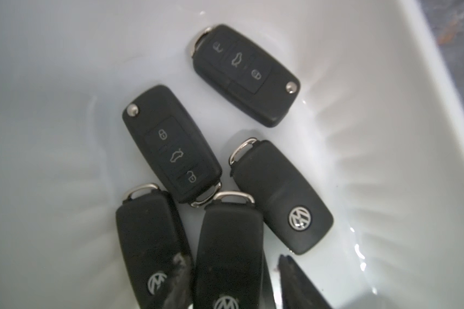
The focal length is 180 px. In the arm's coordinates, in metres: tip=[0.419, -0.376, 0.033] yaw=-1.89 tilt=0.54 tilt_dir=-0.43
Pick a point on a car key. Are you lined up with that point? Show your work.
Car key: at (227, 243)
Going straight down, the gripper lands at: (234, 263)
Offset right in the picture ≈ -0.004 m
Offset up in the picture ≈ 0.011 m
Picture right, in the arm's axes = (cos(yaw), sin(yaw)) = (cos(-1.89), sin(-1.89)) = (-0.314, -0.949)
Picture up, in the arm's axes = (-sin(yaw), cos(yaw)) = (0.949, -0.314)
Move = offset right * picture right + offset up * picture up = -0.004 * (-0.314, -0.949) + 0.011 * (0.949, -0.314) = (0.012, 0.000) m
New position = tip + move = (0.419, -0.376) + (0.012, 0.000) = (0.431, -0.376) m
Distance to move = sqrt(0.012^2 + 0.000^2) = 0.012 m
Lined up (within 0.02 m)? 0.012 < 0.02, so yes
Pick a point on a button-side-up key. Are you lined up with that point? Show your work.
Button-side-up key: at (171, 142)
Going straight down, the gripper lands at: (234, 263)
Offset right in the picture ≈ -0.035 m
Offset up in the picture ≈ 0.060 m
Picture right, in the arm's axes = (cos(yaw), sin(yaw)) = (cos(-1.89), sin(-1.89)) = (-0.314, -0.949)
Picture up, in the arm's axes = (-sin(yaw), cos(yaw)) = (0.949, -0.314)
Move = offset right * picture right + offset up * picture up = -0.035 * (-0.314, -0.949) + 0.060 * (0.949, -0.314) = (0.068, 0.014) m
New position = tip + move = (0.419, -0.376) + (0.068, 0.014) = (0.487, -0.362) m
Distance to move = sqrt(0.068^2 + 0.014^2) = 0.069 m
Lined up (within 0.02 m)? 0.069 >= 0.02, so no
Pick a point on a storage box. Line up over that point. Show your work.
Storage box: at (428, 115)
Going straight down, the gripper lands at: (234, 263)
Offset right in the picture ≈ 0.068 m
Offset up in the picture ≈ 0.063 m
Picture right, in the arm's axes = (cos(yaw), sin(yaw)) = (cos(-1.89), sin(-1.89)) = (-0.314, -0.949)
Picture up, in the arm's axes = (-sin(yaw), cos(yaw)) = (0.949, -0.314)
Move = offset right * picture right + offset up * picture up = 0.068 * (-0.314, -0.949) + 0.063 * (0.949, -0.314) = (0.038, -0.084) m
New position = tip + move = (0.419, -0.376) + (0.038, -0.084) = (0.457, -0.460) m
Distance to move = sqrt(0.038^2 + (-0.084)^2) = 0.092 m
Lined up to begin with (within 0.02 m)? 0.092 >= 0.02, so no
